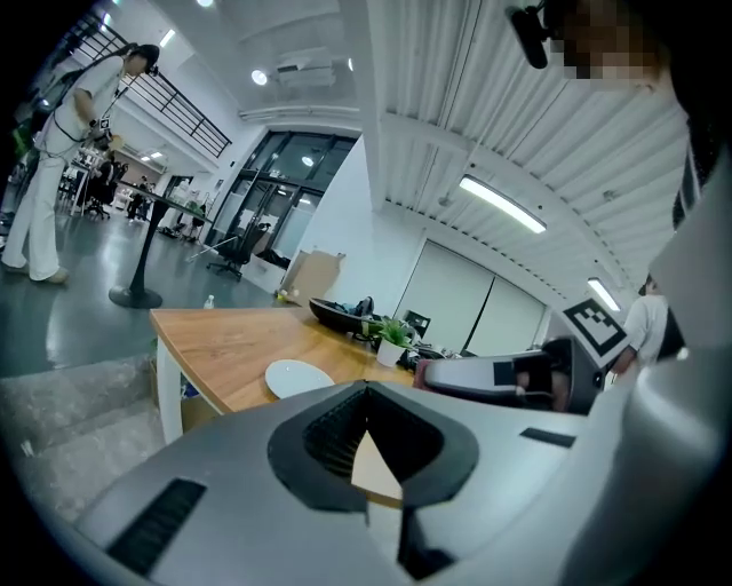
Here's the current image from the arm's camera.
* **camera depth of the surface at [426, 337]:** 11.2 feet
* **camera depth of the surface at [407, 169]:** 7.2 feet
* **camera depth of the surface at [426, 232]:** 10.9 feet
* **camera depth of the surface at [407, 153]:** 6.1 feet
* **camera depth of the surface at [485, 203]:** 6.9 feet
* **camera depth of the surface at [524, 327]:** 10.7 feet
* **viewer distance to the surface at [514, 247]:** 8.9 feet
